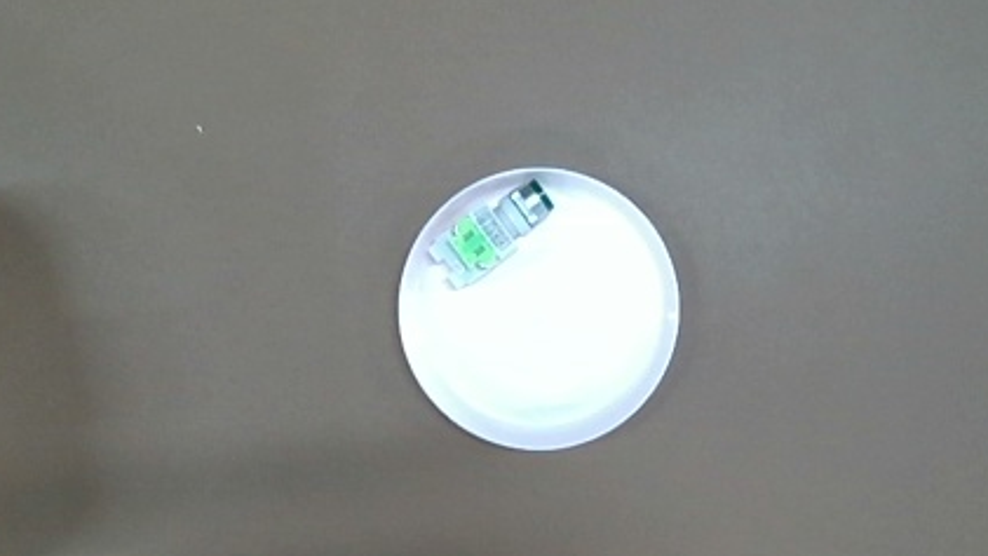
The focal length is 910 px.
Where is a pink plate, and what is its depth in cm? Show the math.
Location: (557, 346)
Edges: (397, 309), (679, 309)
Size in pixels = 679 - 397 = 282 px
Real size ≈ 18.5 cm
Depth = focal length * real size / size in pixels = 910 * 18.5 / 282 = 59.7 cm
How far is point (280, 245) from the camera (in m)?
0.609
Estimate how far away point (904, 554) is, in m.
0.628
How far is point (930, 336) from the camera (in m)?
0.610
